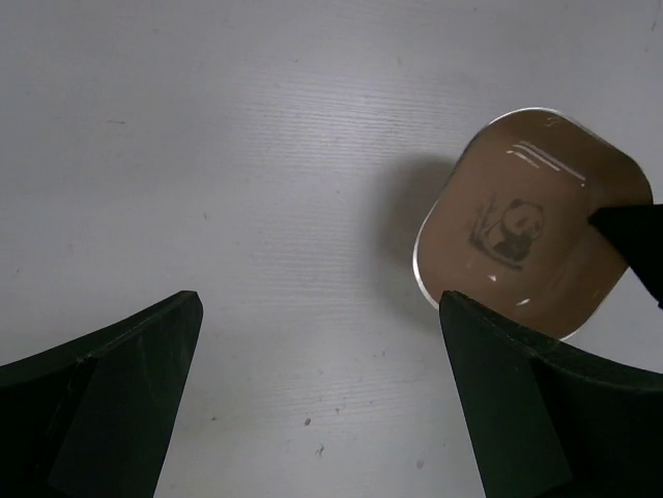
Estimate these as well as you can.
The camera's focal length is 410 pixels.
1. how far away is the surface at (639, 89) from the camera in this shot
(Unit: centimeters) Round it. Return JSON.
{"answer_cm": 36}
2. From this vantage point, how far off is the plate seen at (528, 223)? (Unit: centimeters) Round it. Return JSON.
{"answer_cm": 30}
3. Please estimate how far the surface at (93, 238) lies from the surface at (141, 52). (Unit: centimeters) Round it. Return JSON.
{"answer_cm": 12}
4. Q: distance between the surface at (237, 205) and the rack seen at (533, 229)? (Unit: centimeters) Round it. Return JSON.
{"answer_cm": null}
